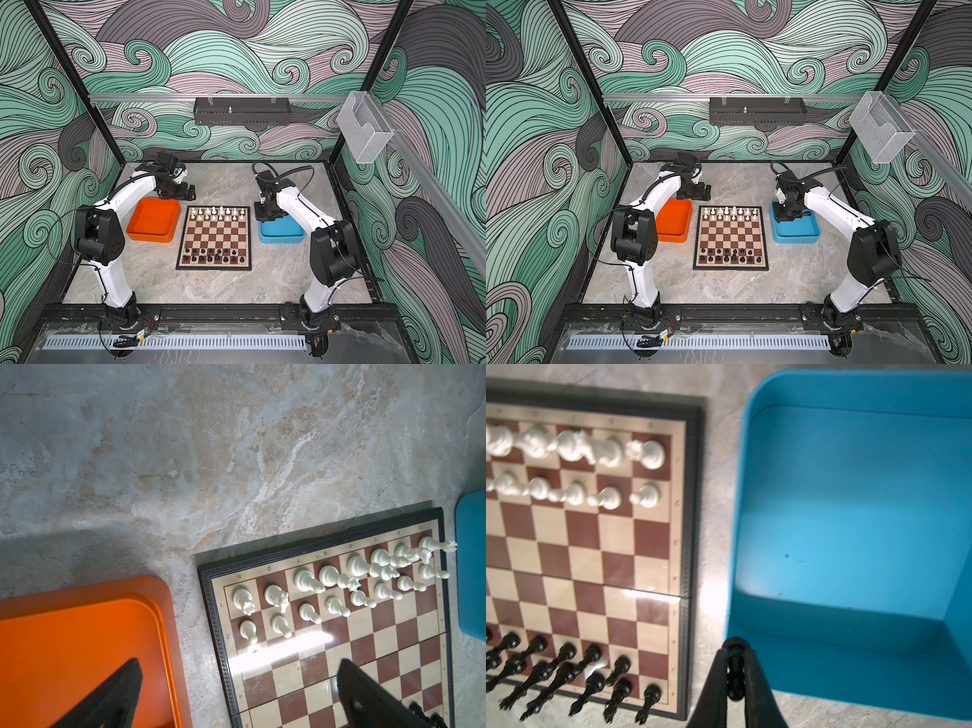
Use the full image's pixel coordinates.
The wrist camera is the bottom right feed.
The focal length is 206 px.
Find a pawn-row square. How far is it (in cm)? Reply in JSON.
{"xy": [652, 665], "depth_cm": 21.0}
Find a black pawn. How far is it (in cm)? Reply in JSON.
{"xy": [734, 674], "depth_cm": 8.9}
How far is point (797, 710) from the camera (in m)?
0.23
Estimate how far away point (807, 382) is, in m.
0.11
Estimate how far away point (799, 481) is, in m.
0.16
